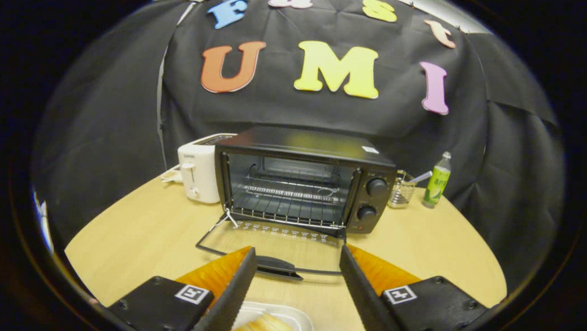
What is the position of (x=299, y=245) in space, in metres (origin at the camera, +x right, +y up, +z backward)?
(0.010, -0.177, -0.321)

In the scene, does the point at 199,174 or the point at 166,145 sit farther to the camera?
the point at 166,145

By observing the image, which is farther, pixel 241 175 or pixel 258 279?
pixel 241 175

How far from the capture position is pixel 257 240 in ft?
1.08

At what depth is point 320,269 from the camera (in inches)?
10.52

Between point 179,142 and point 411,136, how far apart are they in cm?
107.4

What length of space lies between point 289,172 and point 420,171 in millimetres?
631

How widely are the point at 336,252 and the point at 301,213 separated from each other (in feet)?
0.39

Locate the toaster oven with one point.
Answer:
(304, 179)

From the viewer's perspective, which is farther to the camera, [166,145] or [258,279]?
[166,145]

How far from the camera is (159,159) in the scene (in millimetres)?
779

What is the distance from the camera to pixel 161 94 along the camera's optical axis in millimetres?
701

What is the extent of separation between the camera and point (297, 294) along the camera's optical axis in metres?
0.22

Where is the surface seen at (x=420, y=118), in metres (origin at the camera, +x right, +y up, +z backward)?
(0.540, 0.255, -0.629)

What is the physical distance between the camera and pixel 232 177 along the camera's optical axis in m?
0.36

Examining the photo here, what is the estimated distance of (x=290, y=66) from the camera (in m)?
0.65

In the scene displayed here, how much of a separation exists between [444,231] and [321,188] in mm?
394

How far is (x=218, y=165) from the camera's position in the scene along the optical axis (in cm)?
32.6
